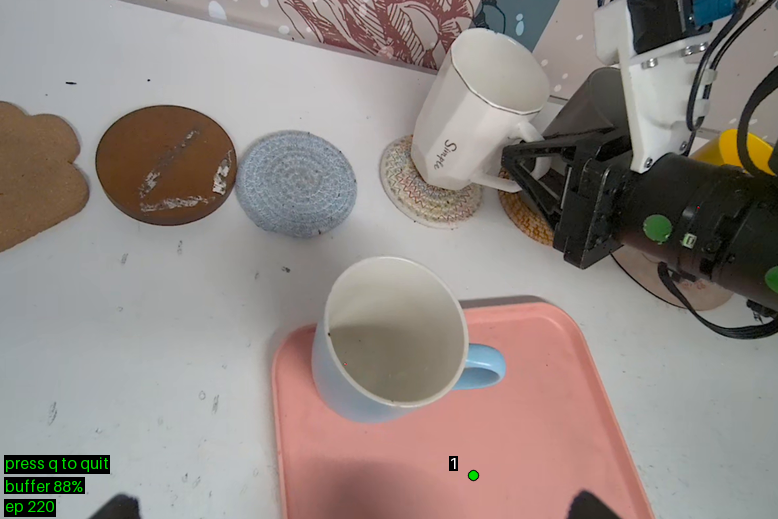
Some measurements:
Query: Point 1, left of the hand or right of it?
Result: right
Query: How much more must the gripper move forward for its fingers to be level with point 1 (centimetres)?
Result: 16.0
